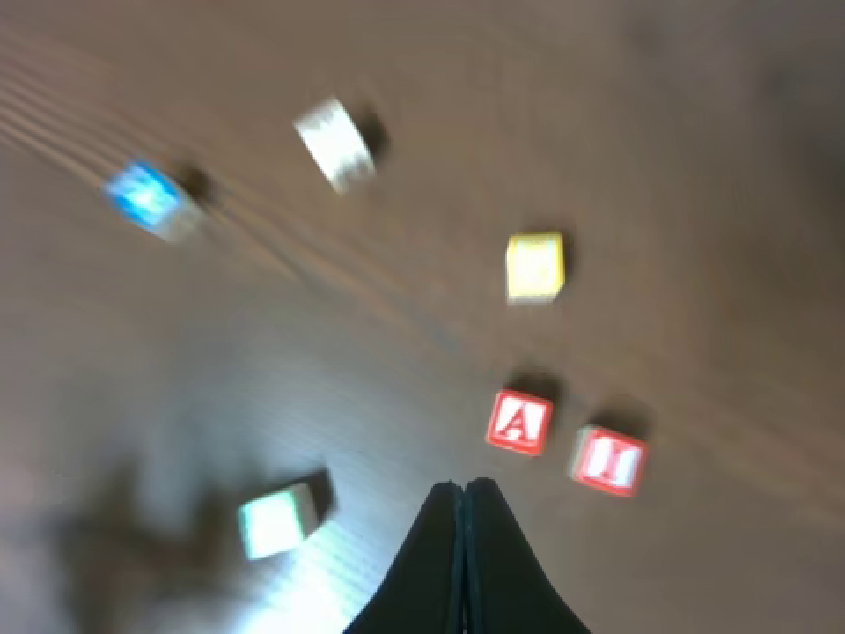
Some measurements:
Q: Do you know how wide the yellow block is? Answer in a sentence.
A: The physical width of the yellow block comes out to 0.033 m.
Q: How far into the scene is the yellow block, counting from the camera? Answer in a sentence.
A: The distance from the camera to the yellow block is 0.332 m.
